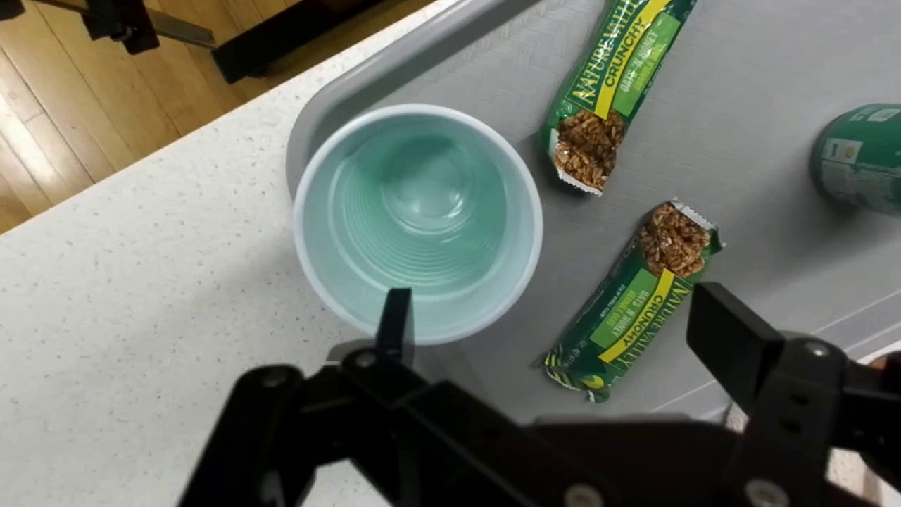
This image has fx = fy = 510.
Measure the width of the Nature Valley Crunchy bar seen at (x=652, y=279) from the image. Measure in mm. Roughly 42 mm.
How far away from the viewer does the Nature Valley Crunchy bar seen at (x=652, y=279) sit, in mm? Roughly 296 mm.
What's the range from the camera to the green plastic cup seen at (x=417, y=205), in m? Roughly 0.300 m.
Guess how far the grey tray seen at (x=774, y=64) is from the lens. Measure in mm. Roughly 288 mm.
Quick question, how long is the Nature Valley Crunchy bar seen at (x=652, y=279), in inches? Roughly 5.2 in.
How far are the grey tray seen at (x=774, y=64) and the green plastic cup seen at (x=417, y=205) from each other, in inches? Roughly 8.5 in.
